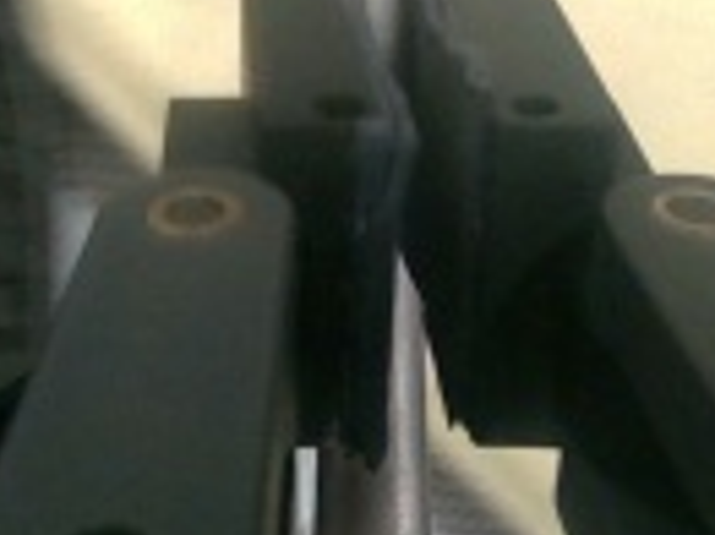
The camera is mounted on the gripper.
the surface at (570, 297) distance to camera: 88 mm
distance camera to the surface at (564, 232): 86 mm
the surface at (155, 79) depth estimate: 147 mm
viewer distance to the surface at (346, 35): 96 mm
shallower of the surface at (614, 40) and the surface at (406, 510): The surface at (406, 510)
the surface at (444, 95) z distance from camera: 93 mm
